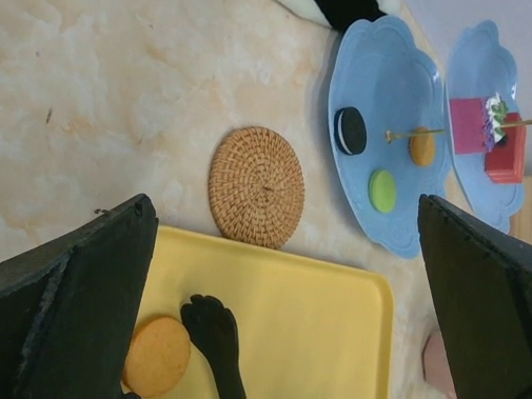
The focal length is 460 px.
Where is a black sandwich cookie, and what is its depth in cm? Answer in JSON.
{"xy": [351, 136], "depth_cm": 43.3}
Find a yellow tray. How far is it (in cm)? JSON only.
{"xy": [310, 306], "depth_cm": 37.5}
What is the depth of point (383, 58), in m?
0.51
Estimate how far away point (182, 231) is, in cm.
28.4
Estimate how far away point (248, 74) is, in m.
0.36
